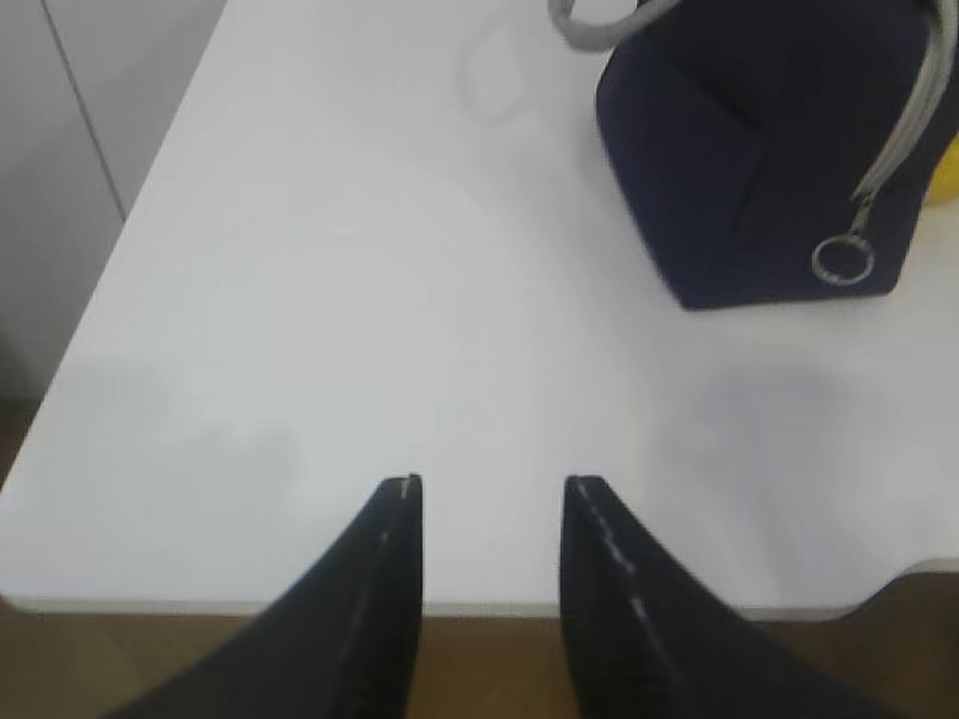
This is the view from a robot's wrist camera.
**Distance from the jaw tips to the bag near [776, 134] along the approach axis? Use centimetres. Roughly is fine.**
around 28 centimeters

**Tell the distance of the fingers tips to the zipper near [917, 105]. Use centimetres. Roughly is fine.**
around 34 centimeters

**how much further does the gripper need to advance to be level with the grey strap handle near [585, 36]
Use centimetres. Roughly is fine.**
around 35 centimeters

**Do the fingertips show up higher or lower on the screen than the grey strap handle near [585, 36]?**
lower

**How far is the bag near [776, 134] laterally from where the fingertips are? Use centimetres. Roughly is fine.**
14 centimeters right

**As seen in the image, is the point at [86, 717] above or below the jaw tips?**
below

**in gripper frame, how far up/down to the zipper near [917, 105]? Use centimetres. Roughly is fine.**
5 centimeters up

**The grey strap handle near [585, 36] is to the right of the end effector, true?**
yep

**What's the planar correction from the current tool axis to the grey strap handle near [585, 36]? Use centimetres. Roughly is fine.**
6 centimeters right, 8 centimeters up

